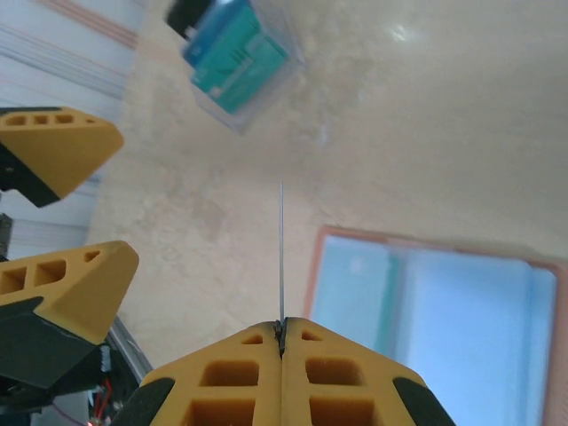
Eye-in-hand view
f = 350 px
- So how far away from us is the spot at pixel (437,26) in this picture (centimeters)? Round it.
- about 23 cm
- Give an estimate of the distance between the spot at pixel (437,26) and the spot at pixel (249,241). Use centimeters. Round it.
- about 23 cm
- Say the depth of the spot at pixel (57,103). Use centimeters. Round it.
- about 66 cm
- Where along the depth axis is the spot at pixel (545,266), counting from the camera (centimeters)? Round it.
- about 17 cm
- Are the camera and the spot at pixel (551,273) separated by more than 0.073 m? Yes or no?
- yes
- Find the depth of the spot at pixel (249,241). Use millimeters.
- about 330 mm
